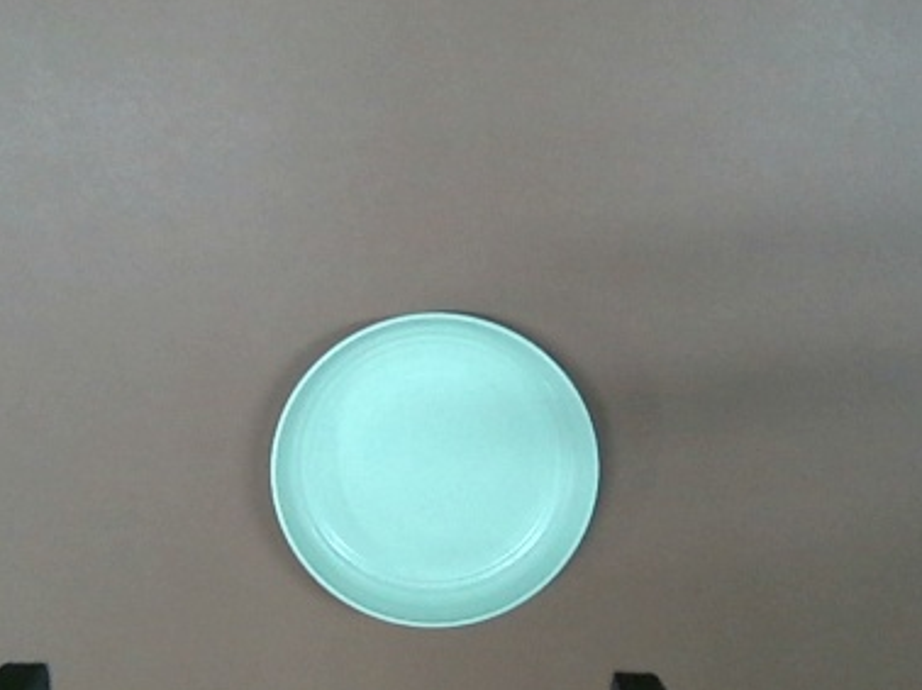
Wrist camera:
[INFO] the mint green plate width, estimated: 200 millimetres.
